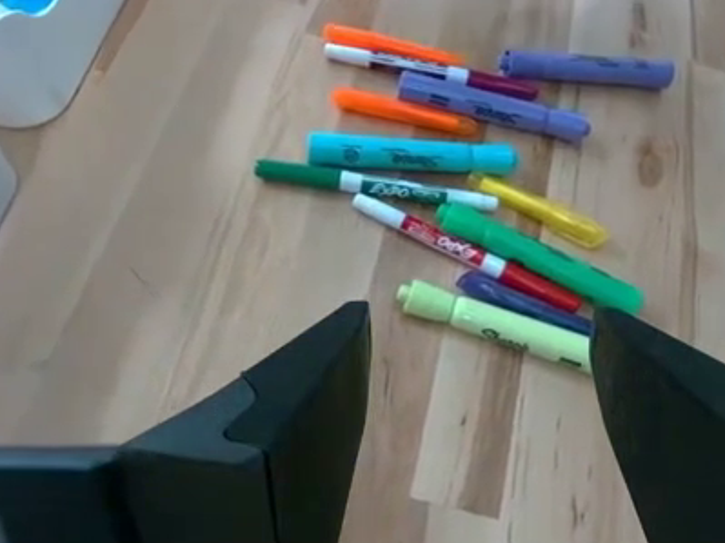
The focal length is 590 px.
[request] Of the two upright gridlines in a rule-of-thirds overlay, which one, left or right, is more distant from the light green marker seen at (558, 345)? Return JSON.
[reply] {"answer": "left"}
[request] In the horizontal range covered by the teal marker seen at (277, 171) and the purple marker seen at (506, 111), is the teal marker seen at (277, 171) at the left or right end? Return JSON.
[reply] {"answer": "left"}
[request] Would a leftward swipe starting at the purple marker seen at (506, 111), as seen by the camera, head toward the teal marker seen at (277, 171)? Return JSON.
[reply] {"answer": "yes"}
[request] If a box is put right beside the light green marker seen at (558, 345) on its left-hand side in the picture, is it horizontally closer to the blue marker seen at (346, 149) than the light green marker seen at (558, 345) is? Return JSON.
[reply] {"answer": "yes"}
